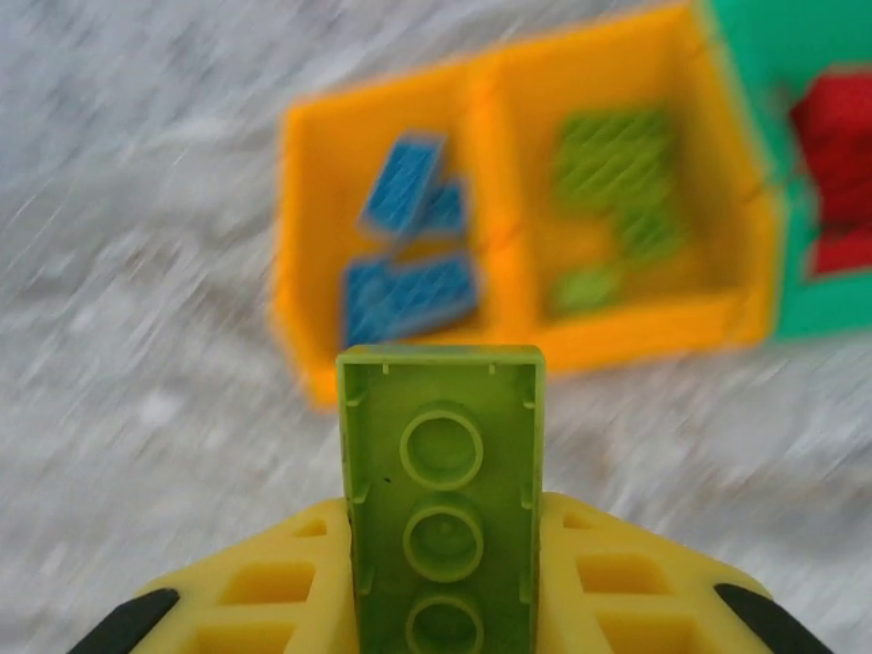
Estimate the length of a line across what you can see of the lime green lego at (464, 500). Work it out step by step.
Actual size ~ 2.8 cm
Edge pixels: (346, 500), (538, 500)
Size in the image = 538 - 346 = 192 px
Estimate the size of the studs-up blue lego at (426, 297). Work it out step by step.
Actual size ~ 8.1 cm
Edge pixels: (345, 303), (475, 294)
Size in the image = sqrt((475 - 345)**2 + (303 - 294)**2) = 130 px
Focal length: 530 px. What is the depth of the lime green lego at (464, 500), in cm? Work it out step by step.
Distance = focal length * actual size / size in the image = 530 * 2.8 / 192 = 7.7 cm
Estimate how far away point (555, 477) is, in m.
0.289
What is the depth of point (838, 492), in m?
0.255
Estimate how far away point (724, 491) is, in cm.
26.7
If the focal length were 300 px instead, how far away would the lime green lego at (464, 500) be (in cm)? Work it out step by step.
Distance = focal length * actual size / size in the image = 300 * 2.8 / 192 = 4.4 cm
